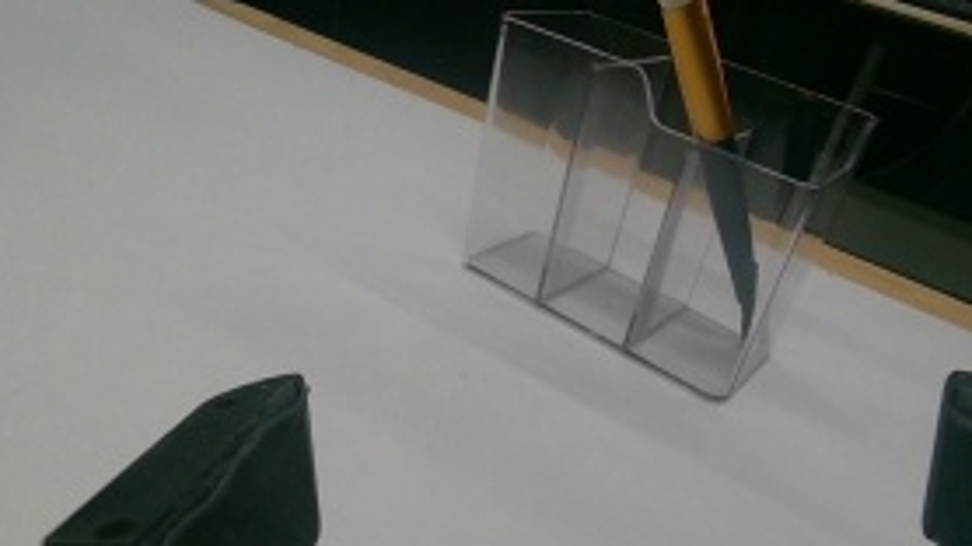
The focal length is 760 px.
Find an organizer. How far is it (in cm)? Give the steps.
Location: (610, 197)
Endpoints: (485, 144), (800, 259)
Apparent size = √((800 - 485)² + (259 - 144)²) = 335 px
Physical size ≈ 12.5 cm
Distance = focal length · physical size / apparent size = 760 · 12.5 / 335 = 28.4 cm
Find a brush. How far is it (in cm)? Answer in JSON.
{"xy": [694, 40], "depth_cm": 21.7}
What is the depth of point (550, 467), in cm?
23.2
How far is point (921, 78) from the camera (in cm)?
152.5
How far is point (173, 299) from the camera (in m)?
0.26
